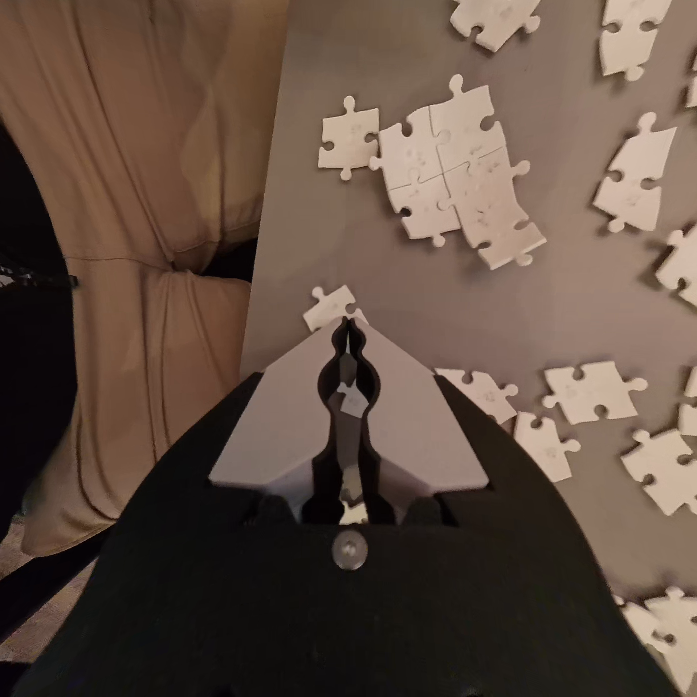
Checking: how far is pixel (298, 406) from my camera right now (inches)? Roughly 3 inches from the viewpoint.
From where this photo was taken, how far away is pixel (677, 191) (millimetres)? 125 millimetres from the camera.
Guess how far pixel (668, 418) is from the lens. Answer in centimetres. 13 centimetres or so.
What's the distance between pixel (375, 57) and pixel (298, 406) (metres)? Around 0.17 metres, point to point.
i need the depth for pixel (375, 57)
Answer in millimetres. Its depth is about 145 millimetres.
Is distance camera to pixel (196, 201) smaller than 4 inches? No.
